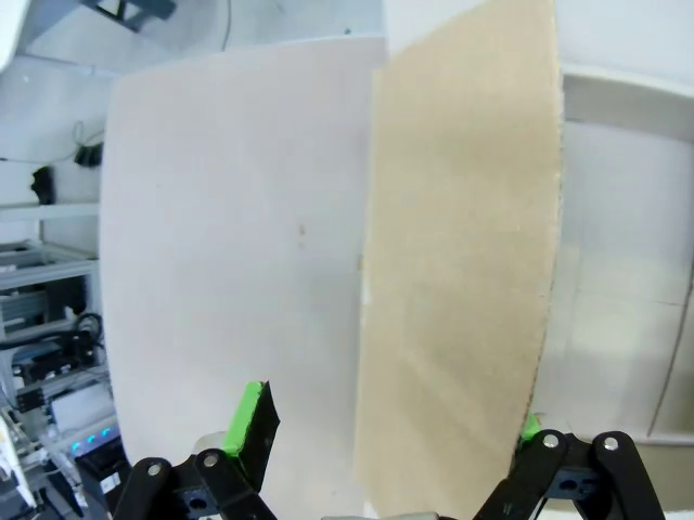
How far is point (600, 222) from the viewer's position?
0.779ft

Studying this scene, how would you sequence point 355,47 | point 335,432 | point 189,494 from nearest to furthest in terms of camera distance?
point 189,494, point 355,47, point 335,432

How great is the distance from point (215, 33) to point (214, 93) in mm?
1236

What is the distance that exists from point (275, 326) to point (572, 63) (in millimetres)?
336

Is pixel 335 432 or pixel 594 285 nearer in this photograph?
pixel 594 285

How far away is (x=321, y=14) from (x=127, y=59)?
103.3 centimetres

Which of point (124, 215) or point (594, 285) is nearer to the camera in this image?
point (594, 285)

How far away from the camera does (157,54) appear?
1.344 meters

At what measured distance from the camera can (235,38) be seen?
1202mm

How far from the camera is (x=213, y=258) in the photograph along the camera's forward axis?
0.371 meters

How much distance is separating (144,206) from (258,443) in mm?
375

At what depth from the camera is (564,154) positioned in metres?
0.237

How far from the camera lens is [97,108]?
1554 mm

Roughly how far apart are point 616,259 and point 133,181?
483mm

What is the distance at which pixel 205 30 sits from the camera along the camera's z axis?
1.242 m

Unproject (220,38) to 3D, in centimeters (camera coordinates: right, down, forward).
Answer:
(-50.4, -90.7, 122.2)

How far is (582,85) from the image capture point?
172 mm

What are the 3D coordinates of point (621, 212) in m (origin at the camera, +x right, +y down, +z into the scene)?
(0.189, -0.047, 0.230)

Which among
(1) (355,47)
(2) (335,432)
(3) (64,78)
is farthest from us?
(3) (64,78)

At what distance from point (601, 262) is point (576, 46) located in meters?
0.164

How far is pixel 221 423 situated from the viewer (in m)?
0.410

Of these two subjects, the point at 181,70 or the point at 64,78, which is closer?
the point at 181,70

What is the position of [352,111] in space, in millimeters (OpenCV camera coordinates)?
(-2, -135, 294)
